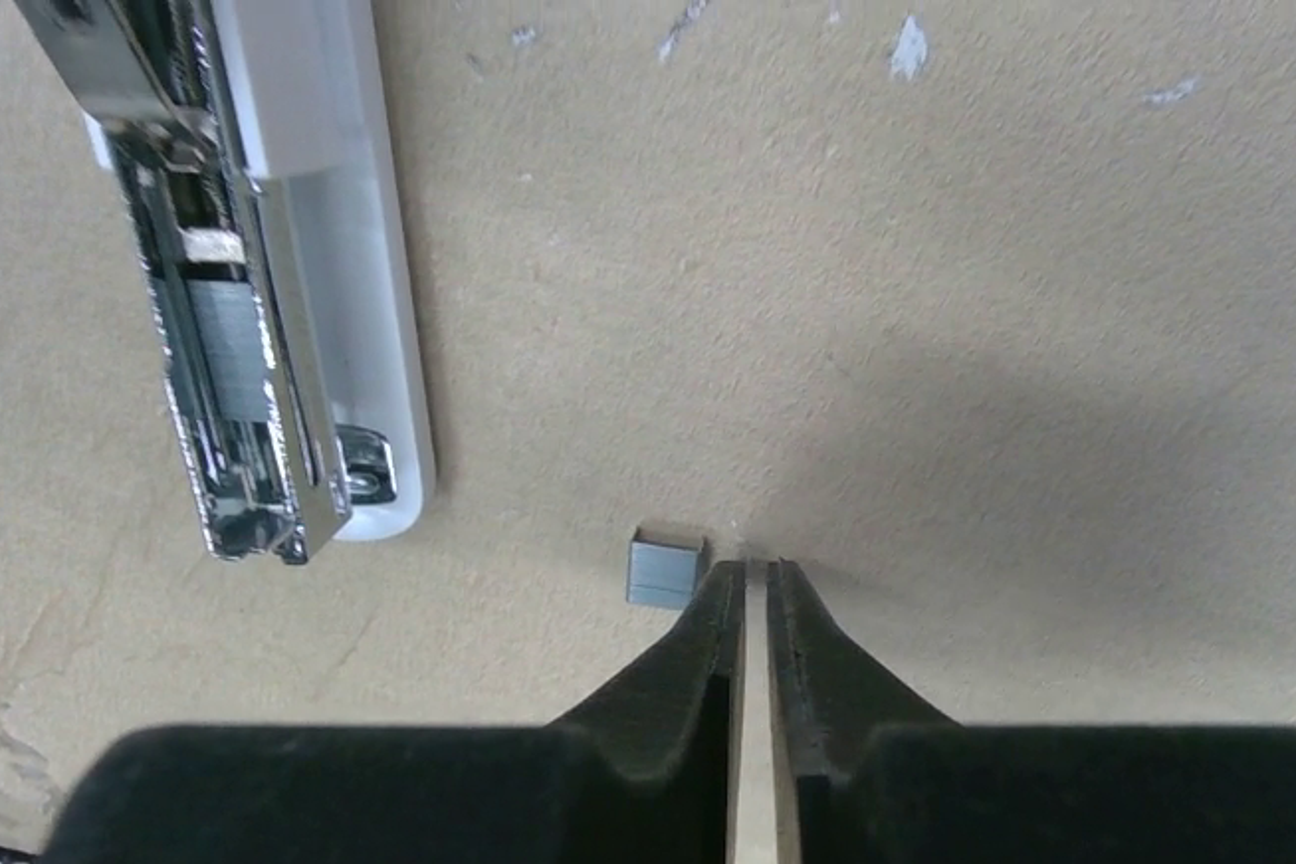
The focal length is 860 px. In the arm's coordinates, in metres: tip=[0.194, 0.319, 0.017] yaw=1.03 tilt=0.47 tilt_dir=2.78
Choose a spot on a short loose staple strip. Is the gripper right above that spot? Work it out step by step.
Short loose staple strip: pixel (668, 565)
Spot straight below the gripper: (759, 558)
Offset right in the image ~ -0.016 m
Offset up in the image ~ -0.001 m
Image right, in the arm's axes = (cos(yaw), sin(yaw)) = (cos(1.03), sin(1.03)) = (0.515, 0.857)
Image up, in the arm's axes = (-sin(yaw), cos(yaw)) = (-0.857, 0.515)
Move = offset right * image right + offset up * image up = -0.016 * (0.515, 0.857) + (-0.001) * (-0.857, 0.515) = (-0.007, -0.014) m
New position = tip + move = (0.194, 0.319) + (-0.007, -0.014) = (0.187, 0.305) m
Length of the move = sqrt((-0.007)**2 + (-0.014)**2) = 0.016 m
Lined up (within 0.02 m)? 0.016 < 0.02, so yes
